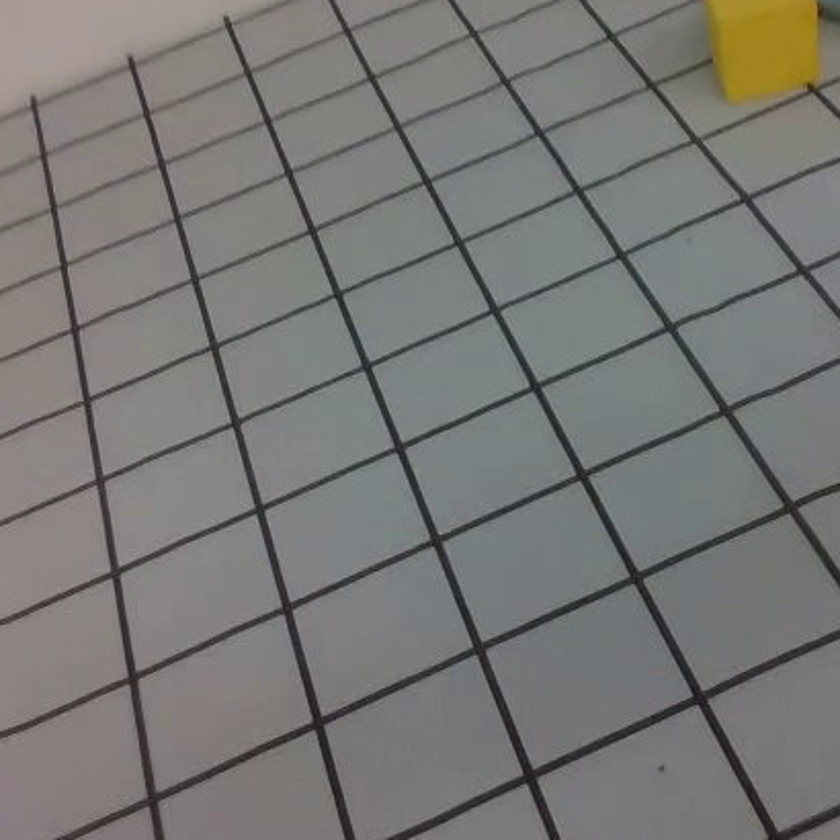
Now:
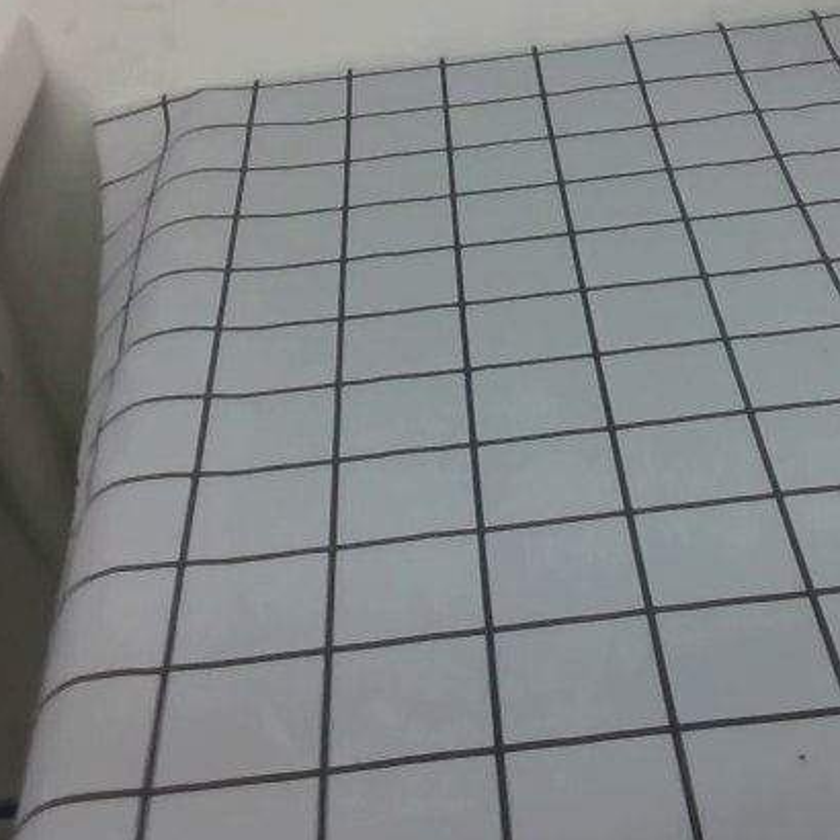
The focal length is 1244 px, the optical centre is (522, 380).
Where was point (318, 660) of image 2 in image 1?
[144, 815]
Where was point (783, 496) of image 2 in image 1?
[588, 476]
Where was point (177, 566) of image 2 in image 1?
out of view
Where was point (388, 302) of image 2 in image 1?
[134, 366]
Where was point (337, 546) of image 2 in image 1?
[137, 674]
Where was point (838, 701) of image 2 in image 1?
[685, 693]
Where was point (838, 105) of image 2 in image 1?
[555, 5]
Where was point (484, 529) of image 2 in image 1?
[290, 606]
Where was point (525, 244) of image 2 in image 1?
[267, 257]
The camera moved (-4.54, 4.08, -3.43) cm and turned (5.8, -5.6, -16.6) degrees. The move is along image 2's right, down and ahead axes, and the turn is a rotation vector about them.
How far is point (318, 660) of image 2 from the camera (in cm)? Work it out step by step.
Match in image 1: (144, 815)
Lens distortion: small
With the camera's turn undone = (144, 815) rotated by (-5.8, 5.6, 16.6) degrees = (135, 833)
Shift in x = 135 - 318 = -183 px
Pixels from centre = 135 - 522 = -387 px
Depth = (focal length * move right - pixels from centre * move ahead) / shift = (1244 * (-4.54) - (-387) * (-3.43)) / (-183) = (-5647.76 - 1327.41) / (-183) = -6975.17 / (-183) = 38.1 cm
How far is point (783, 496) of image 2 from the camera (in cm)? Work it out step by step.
Match in image 1: (588, 476)
Lens distortion: small
With the camera's turn undone = (588, 476) rotated by (-5.8, 5.6, 16.6) degrees = (662, 637)
Shift in y = 637 - 496 = 141 px
Pixels from centre = 637 - 380 = 257 px
Depth = (focal length * move down - pixels from centre * move ahead) / shift = (1244 * 4.08 - 257 * (-3.43)) / 141 = (5075.52 - (-881.51)) / 141 = 5957.03 / 141 = 42.2 cm
